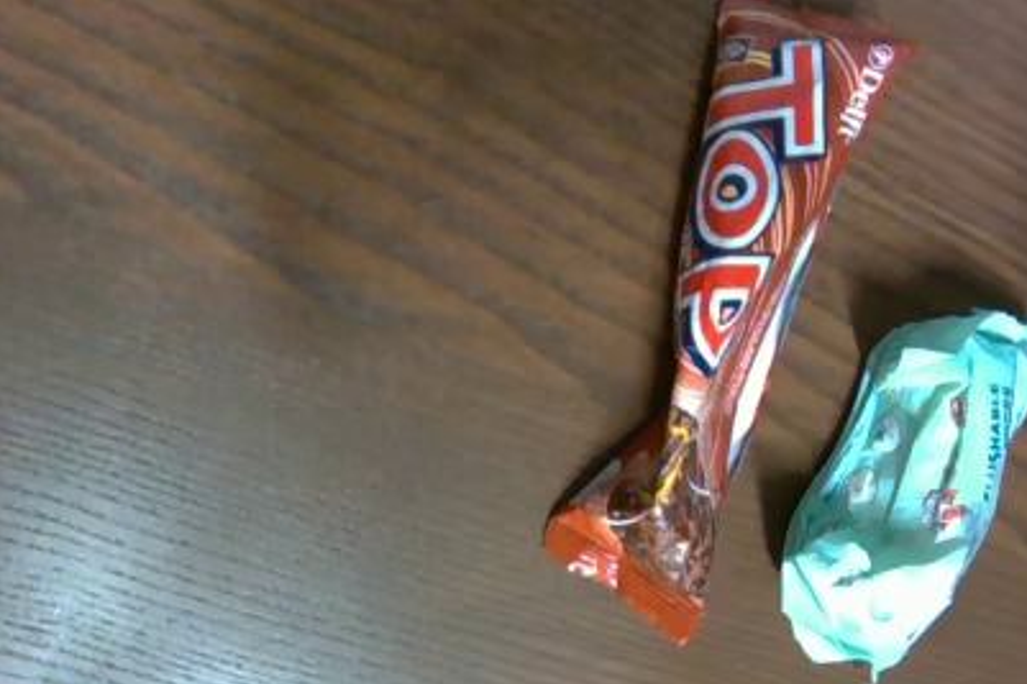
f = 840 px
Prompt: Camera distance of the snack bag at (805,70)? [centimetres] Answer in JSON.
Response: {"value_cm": 21.4}

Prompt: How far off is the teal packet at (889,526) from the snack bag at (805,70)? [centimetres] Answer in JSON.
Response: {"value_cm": 12.9}

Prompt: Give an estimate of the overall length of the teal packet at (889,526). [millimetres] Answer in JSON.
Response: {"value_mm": 113}

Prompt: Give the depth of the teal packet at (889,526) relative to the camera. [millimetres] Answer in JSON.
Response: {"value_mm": 243}

